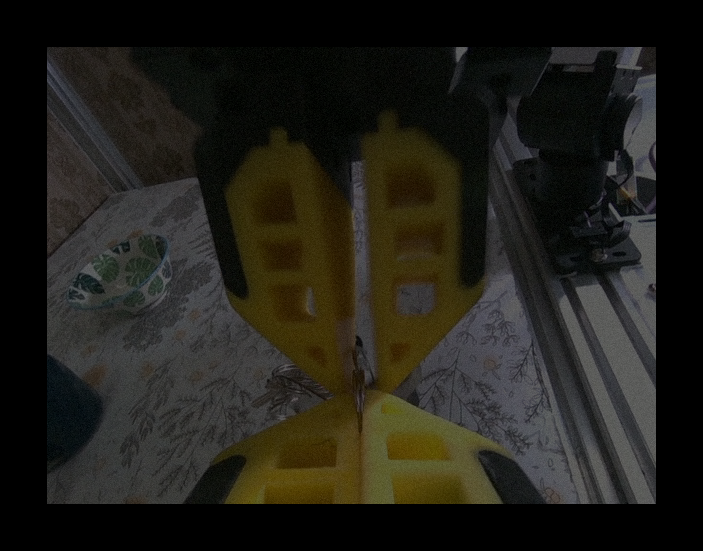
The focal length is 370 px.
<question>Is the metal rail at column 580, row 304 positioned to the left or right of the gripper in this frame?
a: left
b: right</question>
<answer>b</answer>
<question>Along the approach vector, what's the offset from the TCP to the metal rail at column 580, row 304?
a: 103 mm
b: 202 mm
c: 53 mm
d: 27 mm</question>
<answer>b</answer>
